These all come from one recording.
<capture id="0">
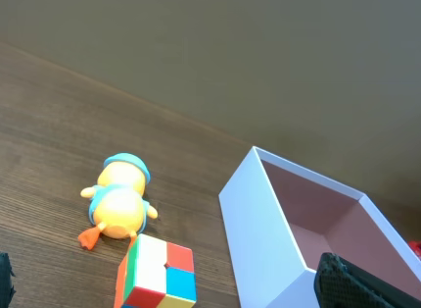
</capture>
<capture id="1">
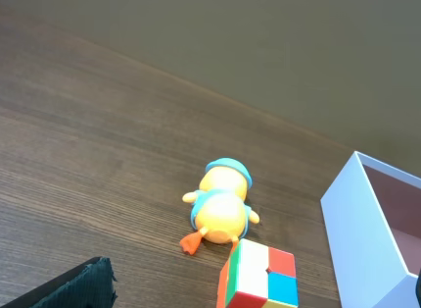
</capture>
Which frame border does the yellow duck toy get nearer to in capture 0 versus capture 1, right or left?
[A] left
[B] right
[A] left
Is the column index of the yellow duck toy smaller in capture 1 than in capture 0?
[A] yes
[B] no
[B] no
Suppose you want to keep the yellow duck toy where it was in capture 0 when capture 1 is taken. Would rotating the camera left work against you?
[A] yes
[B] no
[A] yes
